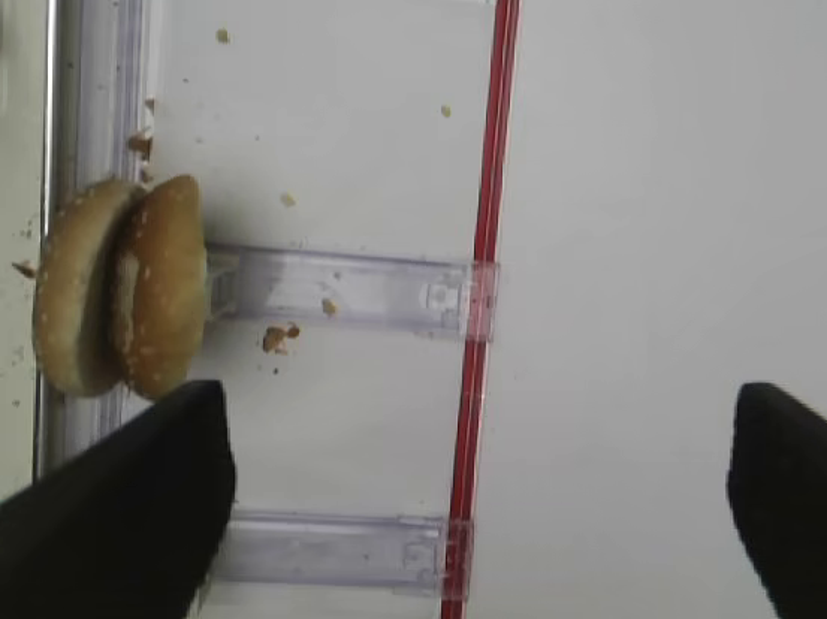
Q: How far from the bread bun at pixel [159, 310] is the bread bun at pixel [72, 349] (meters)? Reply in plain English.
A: The direct distance between the bread bun at pixel [72, 349] and the bread bun at pixel [159, 310] works out to 0.029 m.
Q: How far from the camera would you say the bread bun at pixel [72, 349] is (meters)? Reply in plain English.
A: From the lens, the bread bun at pixel [72, 349] is about 0.243 m away.
